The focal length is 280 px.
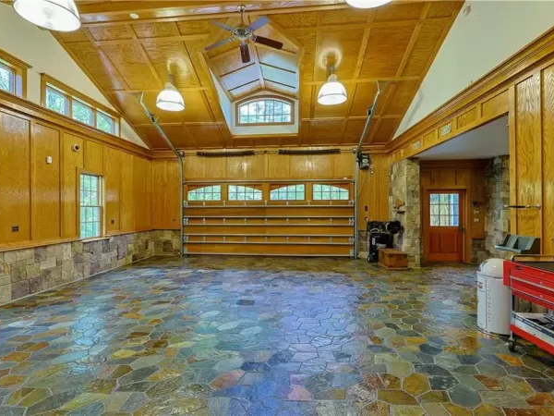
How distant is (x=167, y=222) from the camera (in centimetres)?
884

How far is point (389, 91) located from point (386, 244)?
382cm

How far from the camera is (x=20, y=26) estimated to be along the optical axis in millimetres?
4391

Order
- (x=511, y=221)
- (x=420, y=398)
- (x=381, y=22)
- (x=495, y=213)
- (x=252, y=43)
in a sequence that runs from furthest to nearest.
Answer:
1. (x=495, y=213)
2. (x=252, y=43)
3. (x=381, y=22)
4. (x=511, y=221)
5. (x=420, y=398)

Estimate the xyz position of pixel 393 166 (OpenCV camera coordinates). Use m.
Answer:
(3.23, -1.15, 8.01)

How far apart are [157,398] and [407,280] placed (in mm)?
5113

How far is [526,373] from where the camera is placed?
2571 mm

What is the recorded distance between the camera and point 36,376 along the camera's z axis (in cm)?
236

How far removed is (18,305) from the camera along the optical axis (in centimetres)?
411

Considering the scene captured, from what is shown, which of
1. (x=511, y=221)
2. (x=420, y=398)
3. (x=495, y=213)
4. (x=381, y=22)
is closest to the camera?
(x=420, y=398)

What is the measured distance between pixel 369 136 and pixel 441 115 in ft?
9.37

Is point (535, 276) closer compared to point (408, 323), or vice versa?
point (535, 276)

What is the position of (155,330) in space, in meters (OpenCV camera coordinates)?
(-1.46, 1.46, 3.33)

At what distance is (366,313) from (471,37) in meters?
4.36

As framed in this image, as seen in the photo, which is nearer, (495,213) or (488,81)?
(488,81)

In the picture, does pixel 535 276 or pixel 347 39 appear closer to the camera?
pixel 535 276

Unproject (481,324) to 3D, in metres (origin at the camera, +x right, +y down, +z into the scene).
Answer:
(2.41, 1.37, 3.44)

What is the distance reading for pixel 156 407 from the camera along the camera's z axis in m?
2.04

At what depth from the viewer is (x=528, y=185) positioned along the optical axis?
3334 mm

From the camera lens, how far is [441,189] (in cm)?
791

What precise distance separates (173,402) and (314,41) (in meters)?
5.69

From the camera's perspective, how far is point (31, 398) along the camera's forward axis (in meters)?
2.09

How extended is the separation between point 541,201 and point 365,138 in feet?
17.6
